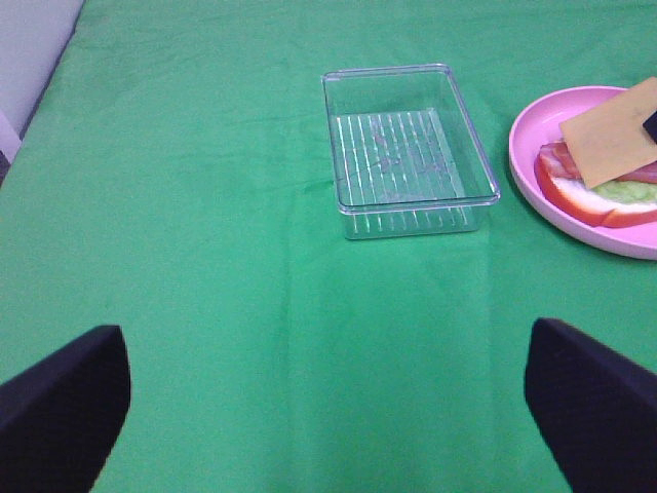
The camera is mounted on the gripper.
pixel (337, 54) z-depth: 63 cm
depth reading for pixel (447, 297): 41 cm
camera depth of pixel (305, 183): 49 cm
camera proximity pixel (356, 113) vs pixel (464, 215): pixel (464, 215)
